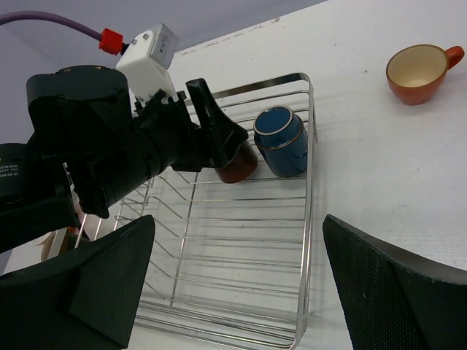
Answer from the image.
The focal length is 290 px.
- Quick one: lateral offset from the jaws to the blue mug at (281, 136), in centimetres?
= right 5.0
- Quick one: lateral offset from the jaws to the rack at (228, 281), in centimetres?
= left 1.5
- What's the remaining forward stroke to the rack at (228, 281), in centimetres? Number only.
= 6.8
- If the end effector travels 30 centimetres straight along where it's pointed, does it stop short of the blue mug at (281, 136)? (Y/N)
= N.
